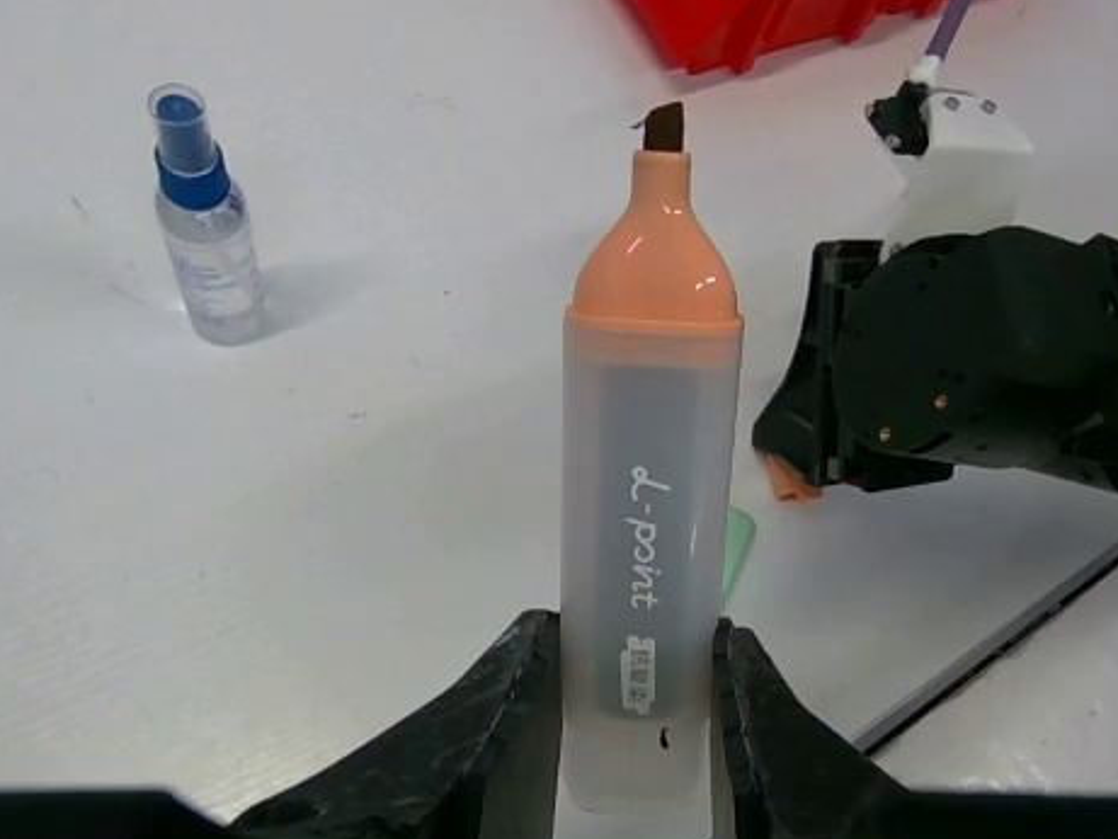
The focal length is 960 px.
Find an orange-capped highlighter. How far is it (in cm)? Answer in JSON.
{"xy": [653, 328], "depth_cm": 11.8}
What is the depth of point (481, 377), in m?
0.45
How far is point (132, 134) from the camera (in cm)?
43.5
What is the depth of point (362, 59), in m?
0.49
